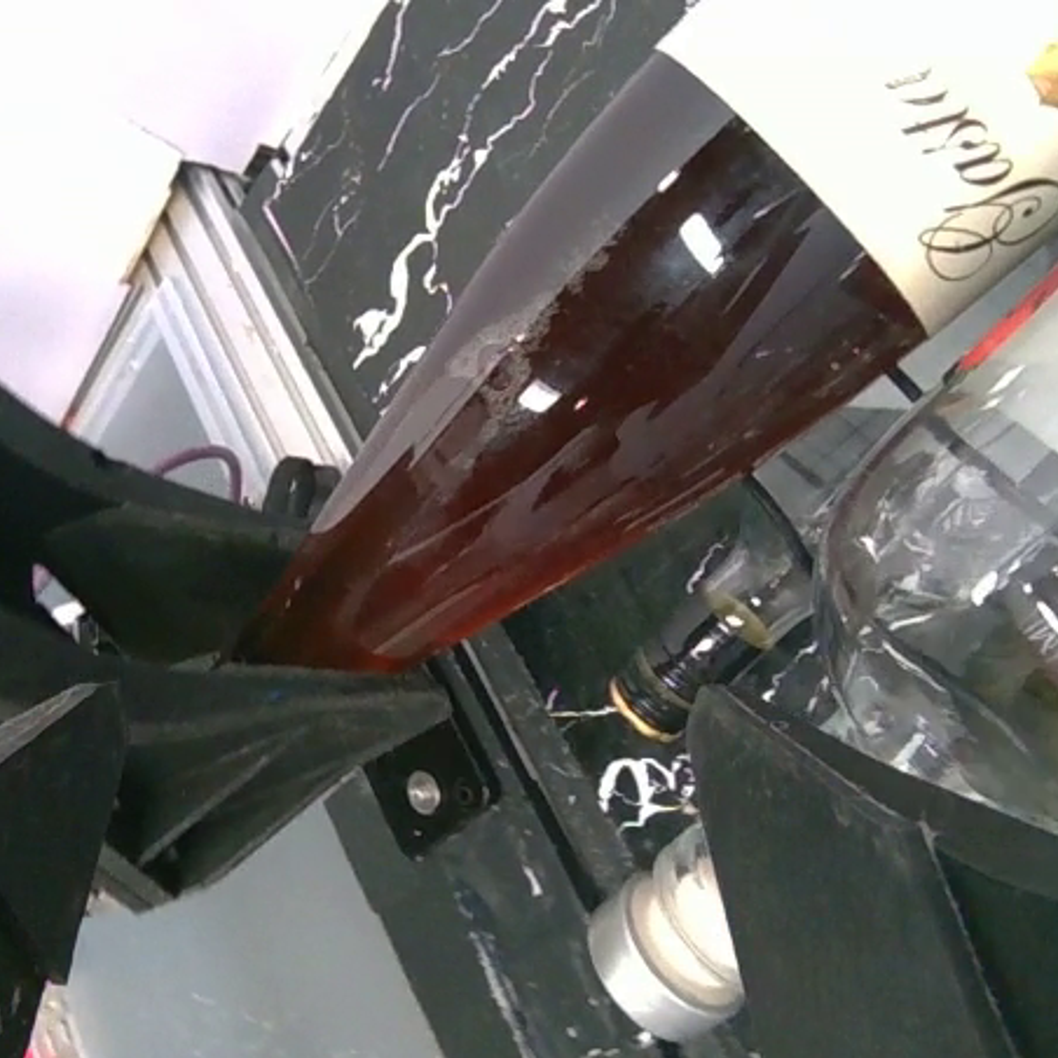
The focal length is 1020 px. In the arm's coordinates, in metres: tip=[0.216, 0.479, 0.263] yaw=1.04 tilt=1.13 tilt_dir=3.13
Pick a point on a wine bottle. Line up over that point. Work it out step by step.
Wine bottle: at (644, 399)
Spot straight below the gripper: (956, 645)
Offset right in the image ≈ 0.013 m, after correcting for the viewing angle (in raw pixels, the point is left of the landing spot)
Offset up in the image ≈ 0.048 m
Image right, in the arm's axes = (cos(yaw), sin(yaw)) = (cos(1.04), sin(1.04)) = (0.506, 0.862)
Image up, in the arm's axes = (-sin(yaw), cos(yaw)) = (-0.862, 0.506)
Move = offset right * image right + offset up * image up = 0.013 * (0.506, 0.862) + 0.048 * (-0.862, 0.506) = (-0.035, 0.035) m
Target = tip + move = (0.216, 0.479) + (-0.035, 0.035) = (0.181, 0.514) m
Distance to move = sqrt((-0.035)^2 + 0.035^2) = 0.049 m
Lined up already (within 0.02 m)? 0.049 >= 0.02, so no
